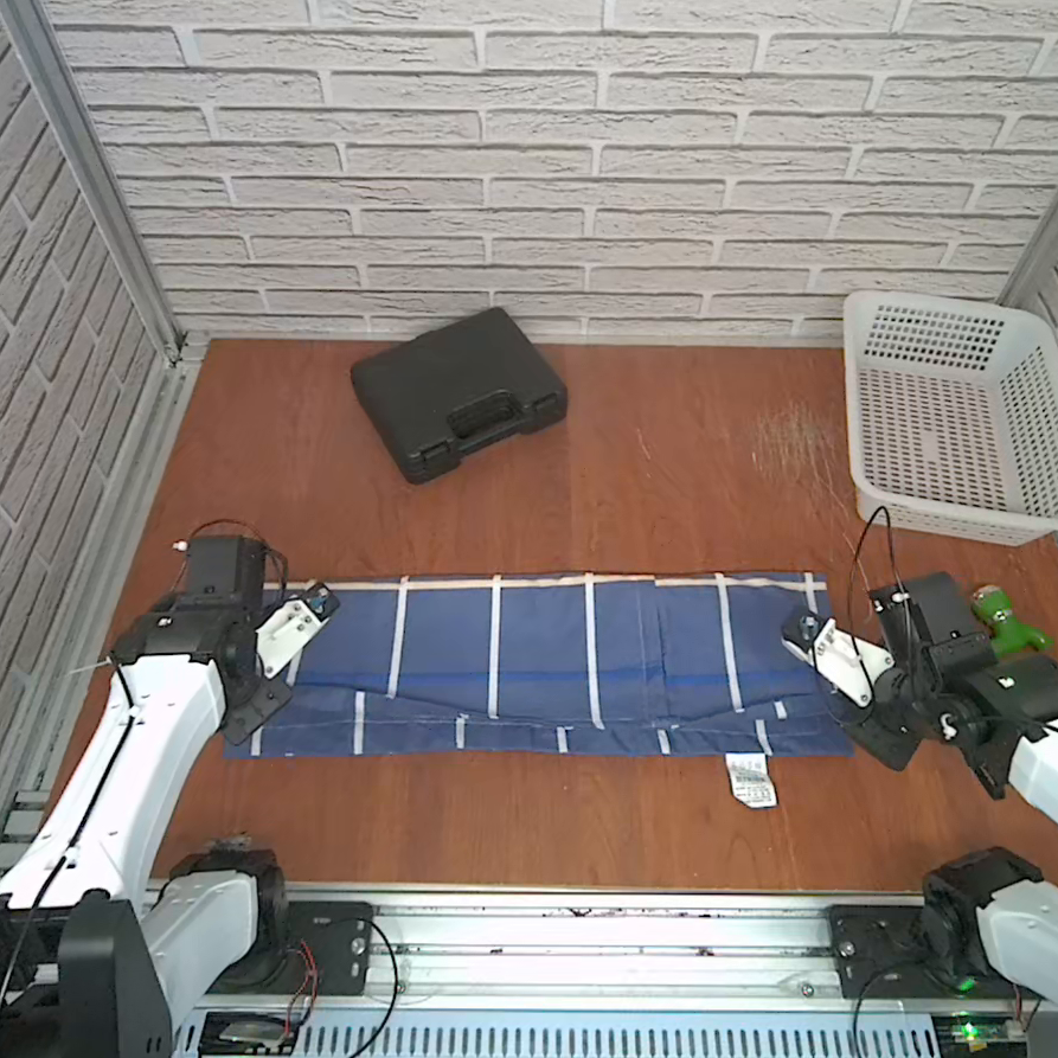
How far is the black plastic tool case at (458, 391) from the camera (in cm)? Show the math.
Edges: (374, 429), (543, 353)
Real size ≈ 24.8 cm
Apparent size = √((543 − 374)² + (429 − 353)²) = 185 px
Focal length ≈ 860 px
Depth = focal length × real size / apparent size = 860 × 24.8 / 185 = 115.3 cm
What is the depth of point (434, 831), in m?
0.823
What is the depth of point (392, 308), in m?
1.229
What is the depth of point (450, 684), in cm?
90.8
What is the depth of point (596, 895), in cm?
81.2
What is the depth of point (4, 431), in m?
0.886
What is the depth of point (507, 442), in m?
1.098
